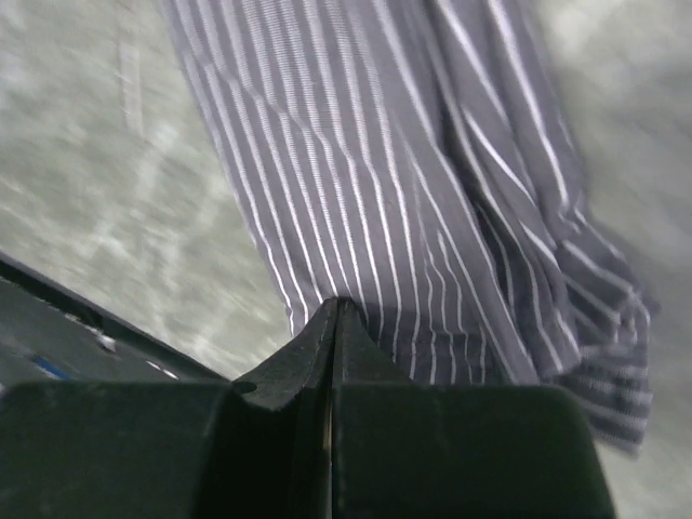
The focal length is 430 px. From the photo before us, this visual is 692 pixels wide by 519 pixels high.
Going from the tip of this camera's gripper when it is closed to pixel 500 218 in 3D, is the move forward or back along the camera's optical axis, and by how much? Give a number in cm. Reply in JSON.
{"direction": "back", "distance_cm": 3.2}

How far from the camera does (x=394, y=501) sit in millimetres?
29

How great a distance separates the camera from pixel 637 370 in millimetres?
119

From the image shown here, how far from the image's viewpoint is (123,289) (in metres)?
0.210

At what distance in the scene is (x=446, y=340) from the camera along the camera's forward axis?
0.477 ft

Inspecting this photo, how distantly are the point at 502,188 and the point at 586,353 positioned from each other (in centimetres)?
5.5

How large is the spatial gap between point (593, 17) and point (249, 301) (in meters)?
0.145

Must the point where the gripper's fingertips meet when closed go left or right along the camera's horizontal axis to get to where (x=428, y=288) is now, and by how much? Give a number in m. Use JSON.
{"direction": "right", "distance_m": 0.030}

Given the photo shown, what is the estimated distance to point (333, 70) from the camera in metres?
0.120

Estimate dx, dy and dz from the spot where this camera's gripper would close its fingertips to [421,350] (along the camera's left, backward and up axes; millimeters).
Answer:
(-29, 0, -14)

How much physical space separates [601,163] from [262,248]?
0.361ft

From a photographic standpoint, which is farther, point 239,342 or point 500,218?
point 239,342

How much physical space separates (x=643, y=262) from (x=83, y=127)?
198 millimetres

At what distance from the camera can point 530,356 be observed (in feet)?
0.428

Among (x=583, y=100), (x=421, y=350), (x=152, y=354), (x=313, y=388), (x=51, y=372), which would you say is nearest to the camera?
(x=313, y=388)

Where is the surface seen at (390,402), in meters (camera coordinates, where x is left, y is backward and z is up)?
(-0.003, -0.033, -0.011)

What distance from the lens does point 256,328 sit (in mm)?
182

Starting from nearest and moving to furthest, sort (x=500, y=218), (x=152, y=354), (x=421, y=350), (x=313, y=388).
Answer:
(x=313, y=388) → (x=500, y=218) → (x=421, y=350) → (x=152, y=354)

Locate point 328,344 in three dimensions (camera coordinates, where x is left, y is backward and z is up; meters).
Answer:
(0.006, -0.102, -0.021)

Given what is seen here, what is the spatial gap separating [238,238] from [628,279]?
127 mm

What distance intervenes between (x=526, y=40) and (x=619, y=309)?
7.3 centimetres

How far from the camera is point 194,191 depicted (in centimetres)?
15.9

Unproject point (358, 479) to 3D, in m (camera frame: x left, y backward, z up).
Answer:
(0.000, -0.030, -0.016)

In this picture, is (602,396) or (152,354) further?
(152,354)

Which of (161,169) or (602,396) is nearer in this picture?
(602,396)

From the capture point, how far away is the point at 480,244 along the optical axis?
0.122m

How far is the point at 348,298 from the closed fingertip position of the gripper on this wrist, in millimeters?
6
